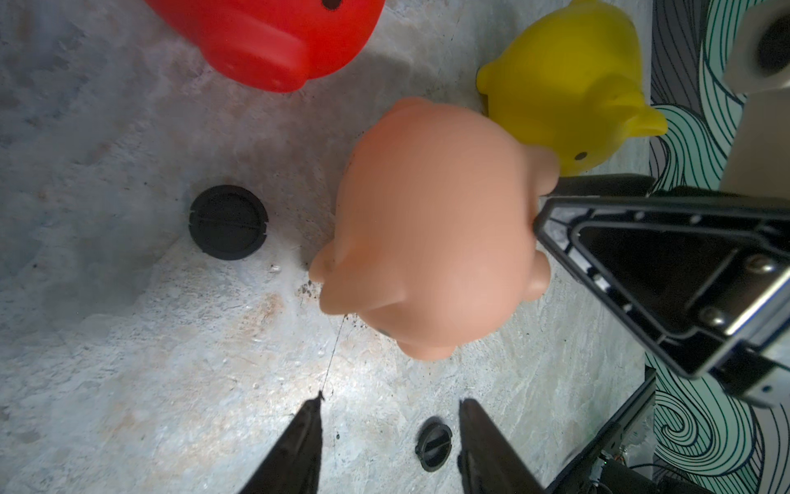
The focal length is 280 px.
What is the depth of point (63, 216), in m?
0.115
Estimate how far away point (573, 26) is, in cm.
19.1
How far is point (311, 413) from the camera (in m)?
0.085
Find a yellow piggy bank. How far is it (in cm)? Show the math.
Pixel: (568, 85)
Edge pixels: (536, 21), (604, 161)
Span in the image = sqrt((604 - 536)^2 + (161 - 21)^2) = 156 px
True span: about 10.9 cm
Distance = focal length * true span / span in the image = 280 * 10.9 / 156 = 19.6 cm
